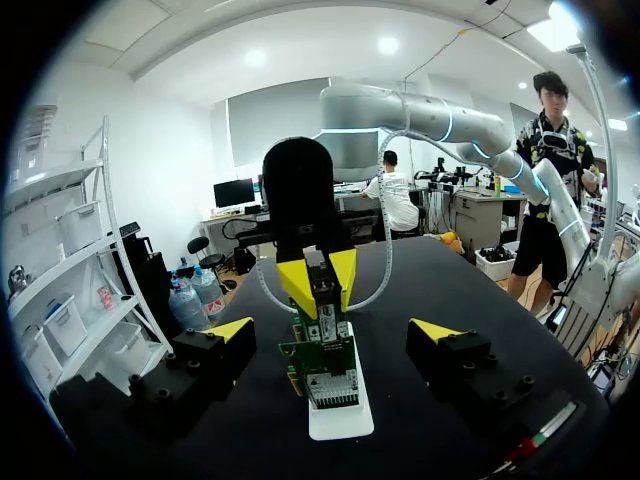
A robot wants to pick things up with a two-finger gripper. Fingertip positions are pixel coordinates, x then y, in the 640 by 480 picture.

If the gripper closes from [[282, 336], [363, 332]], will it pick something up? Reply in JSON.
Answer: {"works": false, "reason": "misses"}

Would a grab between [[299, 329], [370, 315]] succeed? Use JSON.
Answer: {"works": false, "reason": "misses"}

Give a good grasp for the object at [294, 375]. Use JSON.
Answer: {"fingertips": [[275, 355], [364, 355]]}

